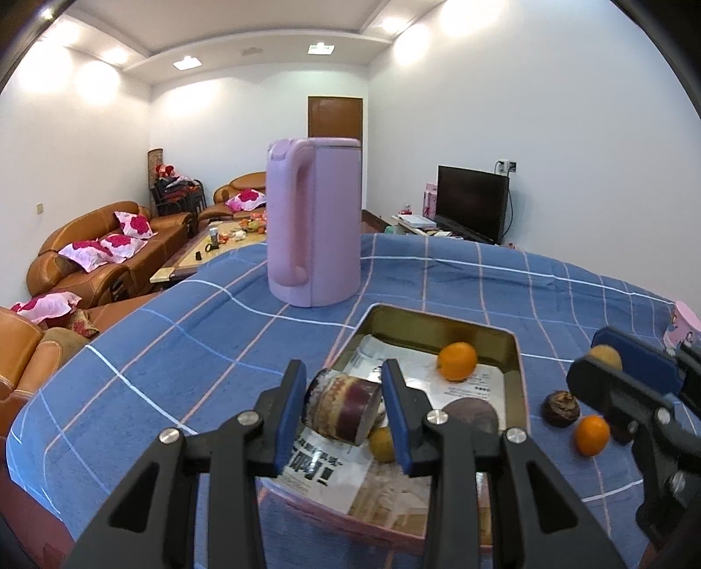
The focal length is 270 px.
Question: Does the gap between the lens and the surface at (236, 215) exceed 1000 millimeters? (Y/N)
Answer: Y

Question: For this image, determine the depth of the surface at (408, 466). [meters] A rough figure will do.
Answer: About 0.06 meters.

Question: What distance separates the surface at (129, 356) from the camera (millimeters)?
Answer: Roughly 202 millimeters.

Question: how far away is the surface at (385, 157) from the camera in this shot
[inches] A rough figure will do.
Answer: 128 inches, roughly.

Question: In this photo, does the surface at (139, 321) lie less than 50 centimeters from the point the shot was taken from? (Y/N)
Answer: Y

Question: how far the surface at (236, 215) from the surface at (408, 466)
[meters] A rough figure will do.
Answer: Close to 3.13 meters.

